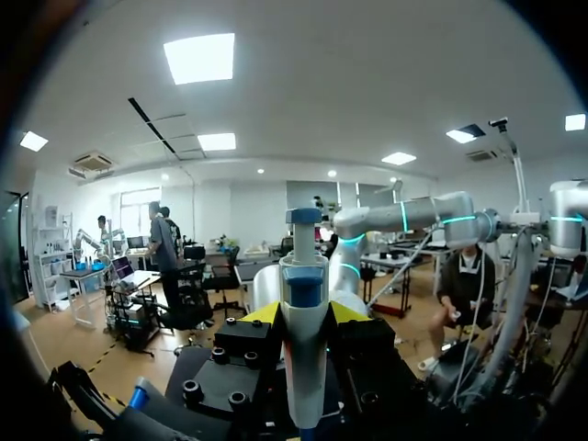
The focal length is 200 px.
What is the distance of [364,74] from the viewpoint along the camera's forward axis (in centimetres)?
140.3

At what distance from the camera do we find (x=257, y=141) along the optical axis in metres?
2.999

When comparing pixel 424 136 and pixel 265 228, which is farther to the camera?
pixel 265 228

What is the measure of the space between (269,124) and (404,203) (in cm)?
246.9

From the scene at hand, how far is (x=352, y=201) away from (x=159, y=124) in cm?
558.8

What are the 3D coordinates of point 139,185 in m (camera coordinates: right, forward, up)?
(-4.259, 3.634, 1.167)

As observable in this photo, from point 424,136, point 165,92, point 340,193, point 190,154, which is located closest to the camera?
point 165,92

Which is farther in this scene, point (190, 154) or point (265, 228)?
point (265, 228)

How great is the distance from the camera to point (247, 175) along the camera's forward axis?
466.9cm

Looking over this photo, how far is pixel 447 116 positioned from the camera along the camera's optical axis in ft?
6.005

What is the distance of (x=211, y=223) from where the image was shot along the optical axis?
471.5 cm

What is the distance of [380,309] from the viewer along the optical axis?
2362 mm

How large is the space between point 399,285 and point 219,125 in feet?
13.200

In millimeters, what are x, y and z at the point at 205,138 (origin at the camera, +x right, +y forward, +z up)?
(-1460, 2417, 1370)

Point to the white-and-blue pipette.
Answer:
(304, 340)

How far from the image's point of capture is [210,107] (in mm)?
1777

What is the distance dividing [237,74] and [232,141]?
1.502m

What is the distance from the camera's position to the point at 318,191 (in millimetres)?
5811
